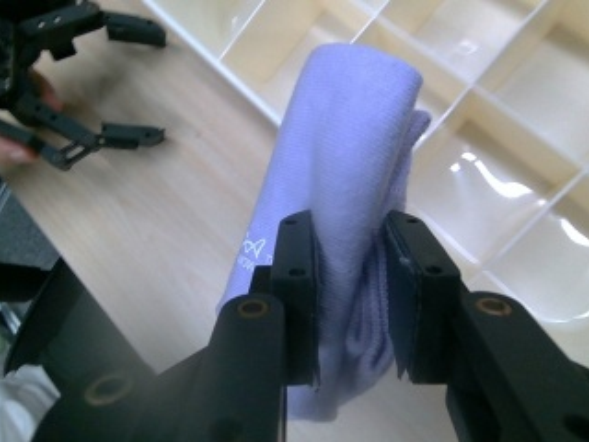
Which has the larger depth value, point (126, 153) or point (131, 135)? point (126, 153)
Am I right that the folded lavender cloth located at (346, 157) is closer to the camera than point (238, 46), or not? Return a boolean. true
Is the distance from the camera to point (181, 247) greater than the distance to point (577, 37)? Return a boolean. true
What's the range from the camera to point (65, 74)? 13.3 inches
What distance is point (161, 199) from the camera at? 11.5 inches
